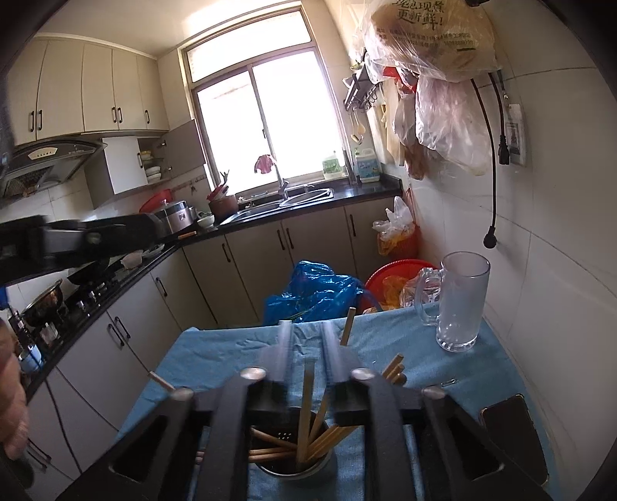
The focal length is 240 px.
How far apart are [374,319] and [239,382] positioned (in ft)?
1.389

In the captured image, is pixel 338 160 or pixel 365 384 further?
pixel 338 160

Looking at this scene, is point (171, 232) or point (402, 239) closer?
point (402, 239)

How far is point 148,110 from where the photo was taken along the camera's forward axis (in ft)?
4.151

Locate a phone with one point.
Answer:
(509,424)

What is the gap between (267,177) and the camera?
72.13 inches

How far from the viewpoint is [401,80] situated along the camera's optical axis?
45.2 centimetres

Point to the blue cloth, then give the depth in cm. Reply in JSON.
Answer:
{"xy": [239, 347], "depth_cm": 47.2}

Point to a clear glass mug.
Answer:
(461,305)

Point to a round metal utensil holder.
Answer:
[293,455]

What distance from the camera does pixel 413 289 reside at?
75.8 centimetres

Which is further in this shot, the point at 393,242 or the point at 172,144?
the point at 172,144

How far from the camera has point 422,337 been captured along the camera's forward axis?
0.376 metres

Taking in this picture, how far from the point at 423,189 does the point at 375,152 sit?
0.748 m

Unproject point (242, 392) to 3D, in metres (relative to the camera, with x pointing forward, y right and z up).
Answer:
(0.067, -0.020, -0.041)

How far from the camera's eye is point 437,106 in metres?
0.368

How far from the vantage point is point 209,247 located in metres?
1.436

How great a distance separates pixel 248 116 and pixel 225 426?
6.760 ft

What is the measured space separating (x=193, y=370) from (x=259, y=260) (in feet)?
3.458

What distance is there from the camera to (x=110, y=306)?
816 mm

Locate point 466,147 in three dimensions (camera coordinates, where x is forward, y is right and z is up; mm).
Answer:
(375, 351, 257)
